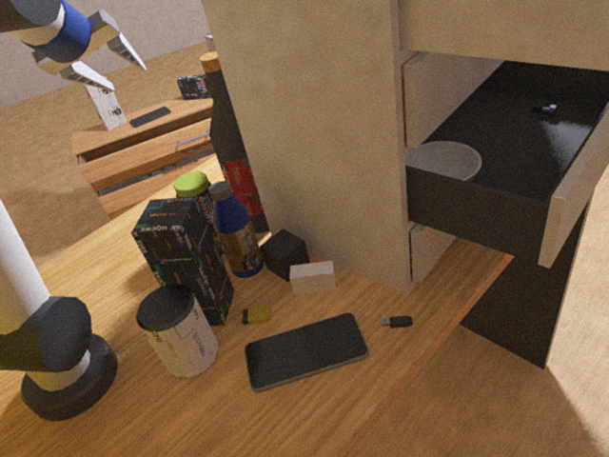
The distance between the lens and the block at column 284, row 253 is 70.0 cm.
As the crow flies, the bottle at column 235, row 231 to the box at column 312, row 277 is 13.0 cm.
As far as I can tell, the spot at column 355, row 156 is 55.8 cm from the camera.
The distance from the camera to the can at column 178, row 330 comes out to 56.3 cm.
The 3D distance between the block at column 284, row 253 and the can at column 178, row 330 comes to 20.0 cm.
